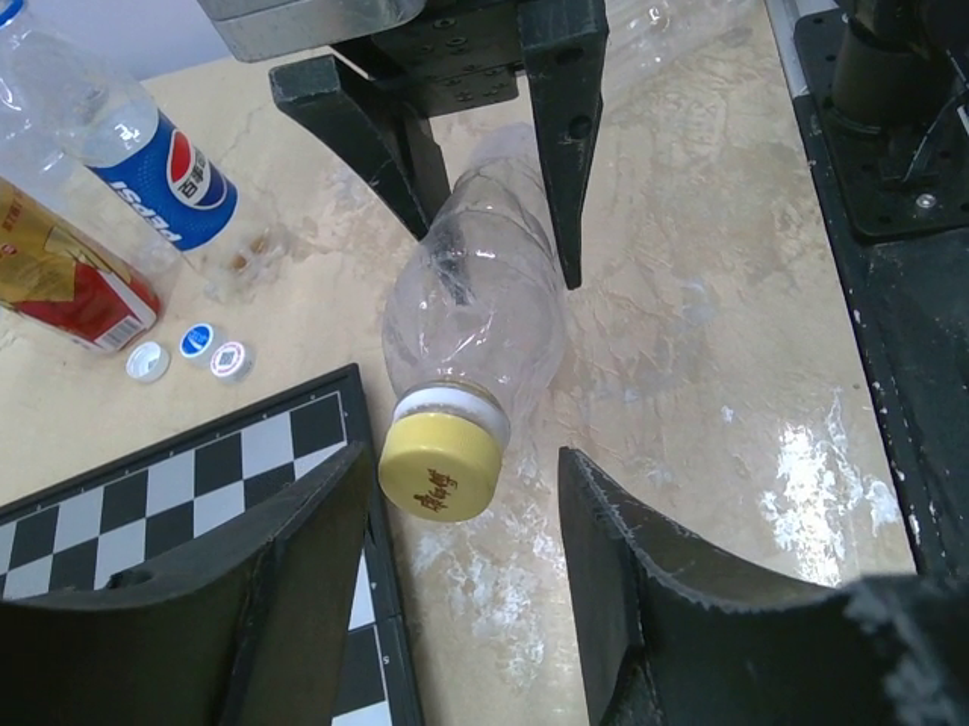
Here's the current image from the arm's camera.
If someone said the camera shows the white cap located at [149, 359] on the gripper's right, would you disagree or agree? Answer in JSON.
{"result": "disagree"}
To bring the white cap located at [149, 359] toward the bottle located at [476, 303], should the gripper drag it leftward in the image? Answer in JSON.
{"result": "no"}
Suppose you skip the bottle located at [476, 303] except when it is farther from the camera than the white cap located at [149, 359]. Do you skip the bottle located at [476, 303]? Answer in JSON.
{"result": "yes"}
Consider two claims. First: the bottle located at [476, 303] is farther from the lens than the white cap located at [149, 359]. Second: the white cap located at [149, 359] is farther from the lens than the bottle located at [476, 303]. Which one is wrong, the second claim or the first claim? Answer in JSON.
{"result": "the first claim"}
